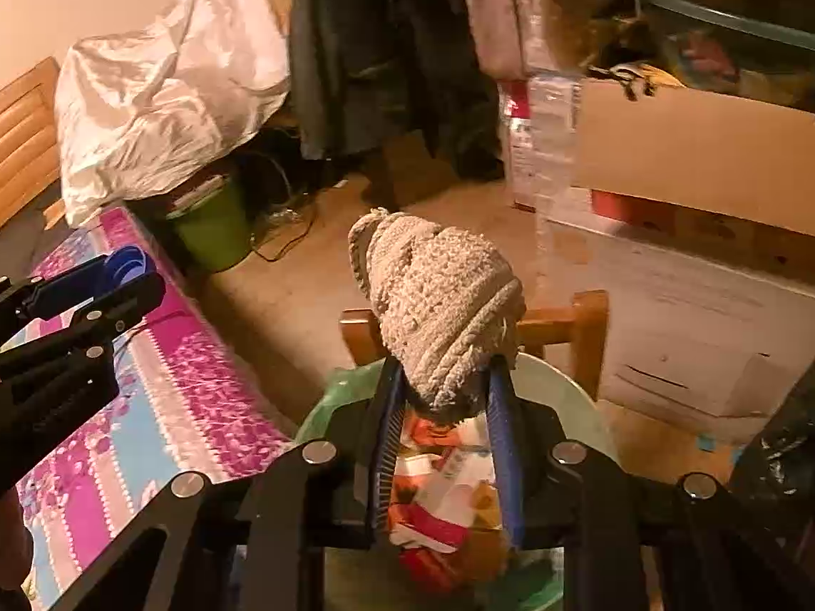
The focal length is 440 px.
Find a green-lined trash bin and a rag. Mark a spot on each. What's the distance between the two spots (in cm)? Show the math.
Green-lined trash bin: pixel (209, 219), depth ≈ 133.9 cm
Rag: pixel (446, 300), depth ≈ 11.7 cm
Gap in the image plane ≈ 81.1 cm
Depth gap = 133.9 - 11.7 = 122.2 cm
Distance = sqrt(gap in the image plane^2 + depth gap^2) = sqrt(81.1^2 + 122.2^2) = 146.7 cm
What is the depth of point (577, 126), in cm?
49.6
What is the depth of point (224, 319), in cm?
127.5
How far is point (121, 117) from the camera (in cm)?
111.0
